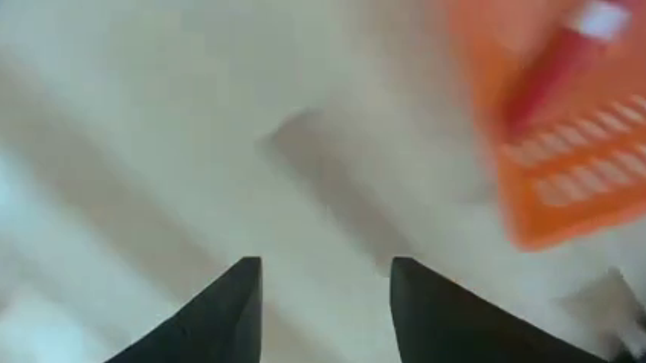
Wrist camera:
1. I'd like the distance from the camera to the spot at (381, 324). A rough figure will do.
248 mm
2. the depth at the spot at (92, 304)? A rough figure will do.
233 mm
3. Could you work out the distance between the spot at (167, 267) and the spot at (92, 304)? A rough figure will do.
46 mm
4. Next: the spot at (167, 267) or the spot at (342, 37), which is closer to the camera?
the spot at (342, 37)
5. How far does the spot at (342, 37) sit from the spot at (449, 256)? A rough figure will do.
112 mm
